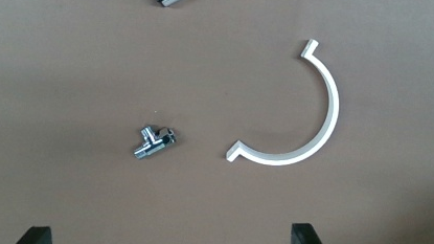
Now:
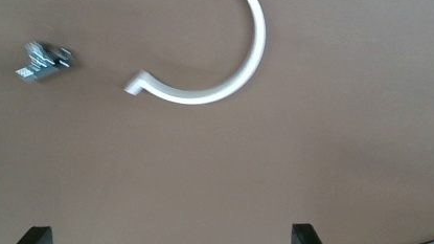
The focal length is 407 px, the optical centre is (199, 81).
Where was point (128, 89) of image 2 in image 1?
[225, 157]
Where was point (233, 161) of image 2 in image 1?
[322, 214]
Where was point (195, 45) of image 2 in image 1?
[279, 114]
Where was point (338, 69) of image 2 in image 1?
[404, 122]
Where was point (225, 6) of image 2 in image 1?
[302, 80]
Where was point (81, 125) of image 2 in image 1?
[185, 193]
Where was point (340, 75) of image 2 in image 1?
[407, 127]
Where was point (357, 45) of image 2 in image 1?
[417, 100]
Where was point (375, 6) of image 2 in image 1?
[428, 66]
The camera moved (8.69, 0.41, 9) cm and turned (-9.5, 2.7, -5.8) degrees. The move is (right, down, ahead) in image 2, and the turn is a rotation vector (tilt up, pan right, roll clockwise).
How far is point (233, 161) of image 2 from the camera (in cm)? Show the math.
In image 1: (322, 214)
Lens distortion: small
Without the rotation = (322, 214) rotated by (9.5, -2.7, 5.8) degrees = (287, 152)
Parallax in x = 287 - 233 = 54 px
Pixels from centre = 287 - 199 = 88 px
Depth = (focal length * move right - pixels from centre * move ahead) / parallax = (407 * 8.69 - 88 * 9) / 54 = (3536.83 - 792) / 54 = 2744.83 / 54 = 50.8 cm
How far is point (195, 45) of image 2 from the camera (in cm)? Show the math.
In image 1: (279, 114)
Lens distortion: small
Without the rotation = (279, 114) rotated by (9.5, -2.7, 5.8) degrees = (259, 53)
Parallax in x = 259 - 195 = 64 px
Pixels from centre = 259 - 199 = 60 px
Depth = (focal length * move right - pixels from centre * move ahead) / parallax = (407 * 8.69 - 60 * 9) / 64 = (3536.83 - 540) / 64 = 2996.83 / 64 = 46.8 cm
